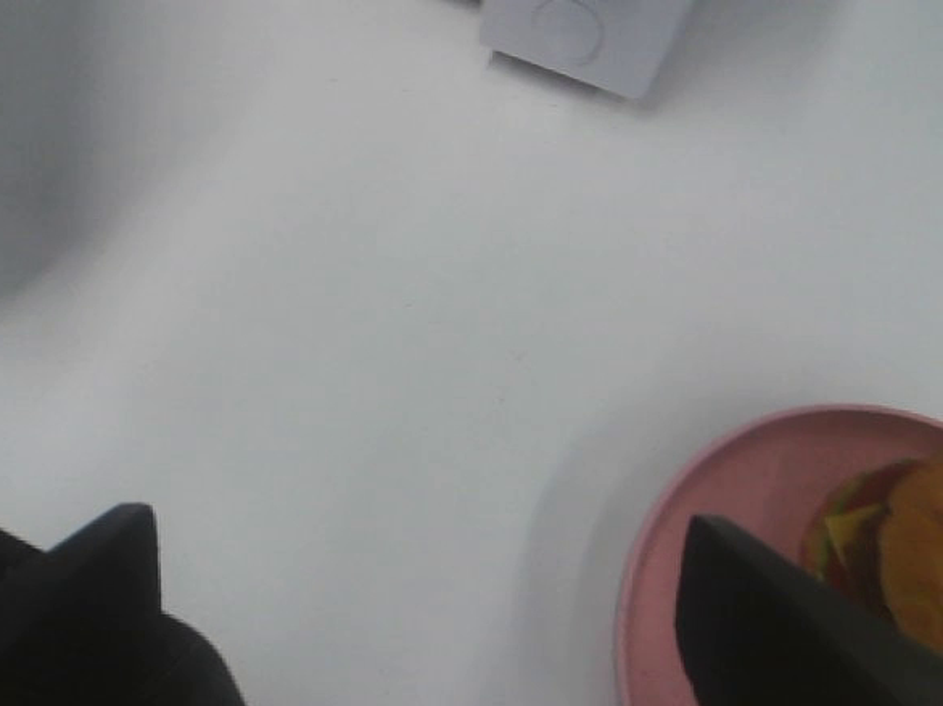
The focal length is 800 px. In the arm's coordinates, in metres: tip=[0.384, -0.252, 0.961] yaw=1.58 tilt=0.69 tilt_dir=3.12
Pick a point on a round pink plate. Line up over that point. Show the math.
Round pink plate: pixel (766, 480)
Spot straight below the gripper: (411, 633)
Error right in the image ≈ 0.140 m
Error up in the image ≈ 0.058 m
Image right, in the arm's axes = (cos(yaw), sin(yaw)) = (cos(1.58), sin(1.58)) = (-0.009, 1.000)
Image up, in the arm's axes = (-sin(yaw), cos(yaw)) = (-1.000, -0.009)
Move = error right × image right + error up × image up = 0.140 × (-0.009, 1.000) + 0.058 × (-1.000, -0.009) = (-0.059, 0.139) m
Target = tip + move = (0.384, -0.252) + (-0.059, 0.139) = (0.325, -0.113) m
Distance to move = √((-0.059)² + 0.139²) = 0.151 m
Lined up before moving (within 0.02 m)? 0.151 ≥ 0.02, so no
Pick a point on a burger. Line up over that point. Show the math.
Burger: pixel (898, 541)
Spot straight below the gripper: (411, 633)
Error right in the image ≈ 0.151 m
Error up in the image ≈ 0.028 m
Image right, in the arm's axes = (cos(yaw), sin(yaw)) = (cos(1.58), sin(1.58)) = (-0.009, 1.000)
Image up, in the arm's axes = (-sin(yaw), cos(yaw)) = (-1.000, -0.009)
Move = error right × image right + error up × image up = 0.151 × (-0.009, 1.000) + 0.028 × (-1.000, -0.009) = (-0.029, 0.151) m
Target = tip + move = (0.384, -0.252) + (-0.029, 0.151) = (0.355, -0.101) m
Distance to move = √((-0.029)² + 0.151²) = 0.154 m
Lined up before moving (within 0.02 m)? 0.154 ≥ 0.02, so no
